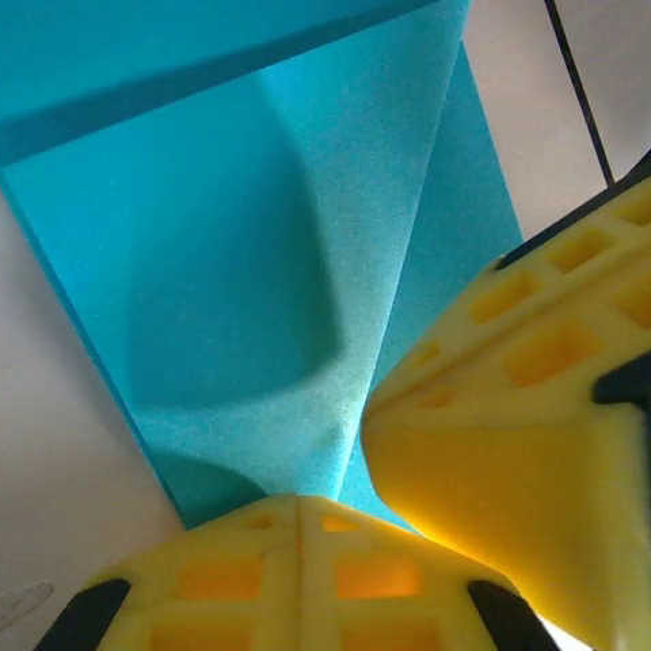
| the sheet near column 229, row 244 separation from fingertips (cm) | 5 |
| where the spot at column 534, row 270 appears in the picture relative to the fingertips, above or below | above |
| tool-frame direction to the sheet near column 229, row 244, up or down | up |
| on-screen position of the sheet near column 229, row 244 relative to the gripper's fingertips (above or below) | above |
